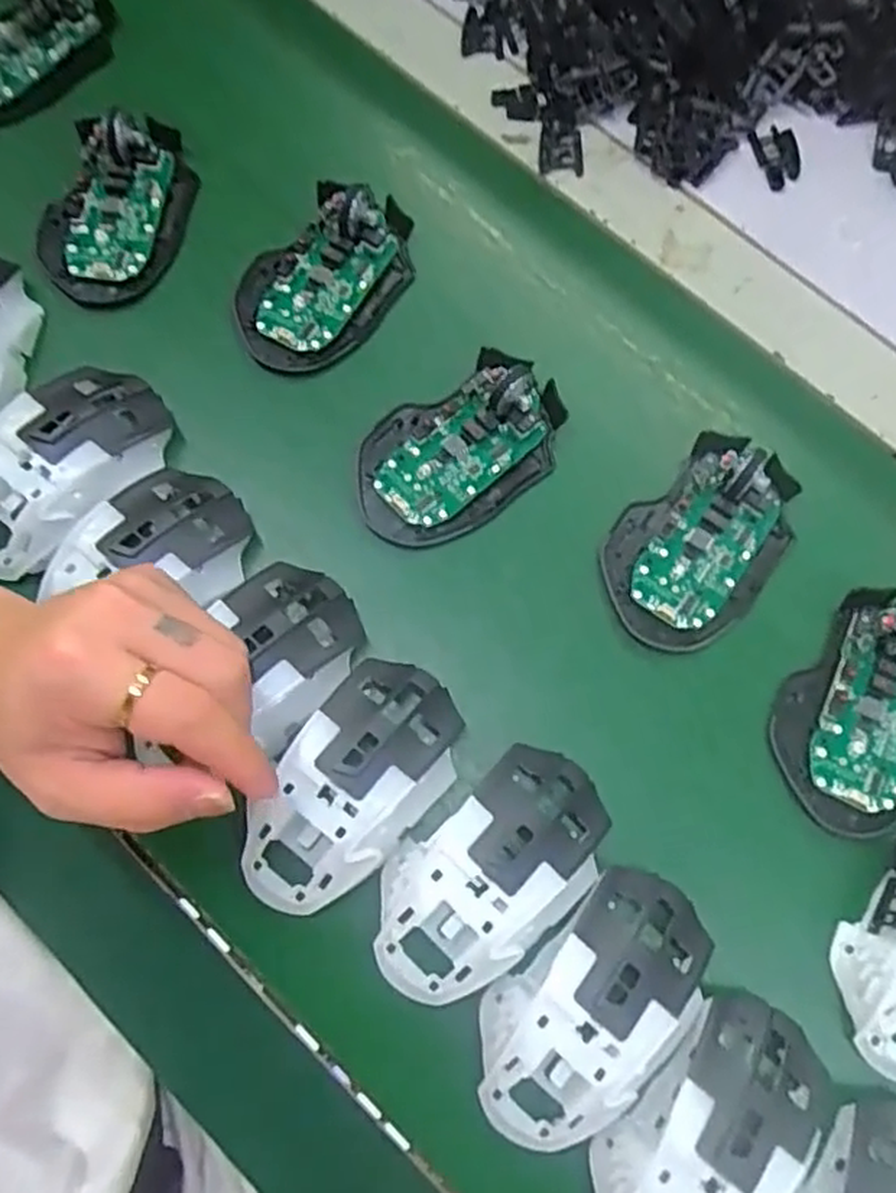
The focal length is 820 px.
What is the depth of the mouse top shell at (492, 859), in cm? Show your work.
Endpoints: (587, 775), (383, 979)
Physical size ≈ 12.2 cm
Size in the image = √((587 - 383)² + (979 - 775)²) = 288 px
Depth = focal length × physical size / size in the image = 820 × 12.2 / 288 = 34.7 cm
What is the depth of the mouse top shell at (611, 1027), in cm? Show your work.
Endpoints: (694, 909), (487, 1119)
Physical size ≈ 12.1 cm
Size in the image = √((694 - 487)² + (1119 - 909)²) = 295 px
Depth = focal length × physical size / size in the image = 820 × 12.1 / 295 = 33.6 cm
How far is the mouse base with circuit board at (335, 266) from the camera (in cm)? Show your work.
Endpoints: (394, 199), (257, 363)
Physical size ≈ 11.5 cm
Size in the image = √((394 - 257)² + (363 - 199)²) = 214 px
Depth = focal length × physical size / size in the image = 820 × 11.5 / 214 = 44.1 cm
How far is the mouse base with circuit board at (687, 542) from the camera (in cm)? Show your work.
Endpoints: (781, 463), (622, 627)
Physical size ≈ 11.5 cm
Size in the image = √((781 - 622)² + (627 - 463)²) = 228 px
Depth = focal length × physical size / size in the image = 820 × 11.5 / 228 = 41.4 cm
